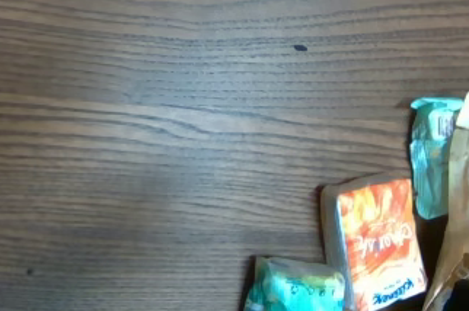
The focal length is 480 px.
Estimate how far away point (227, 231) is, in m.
0.28
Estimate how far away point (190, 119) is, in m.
0.28
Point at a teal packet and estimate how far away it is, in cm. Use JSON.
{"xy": [293, 308], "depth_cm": 25.8}
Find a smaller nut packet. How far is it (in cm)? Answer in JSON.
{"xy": [367, 218], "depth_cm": 27.7}
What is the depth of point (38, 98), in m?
0.26
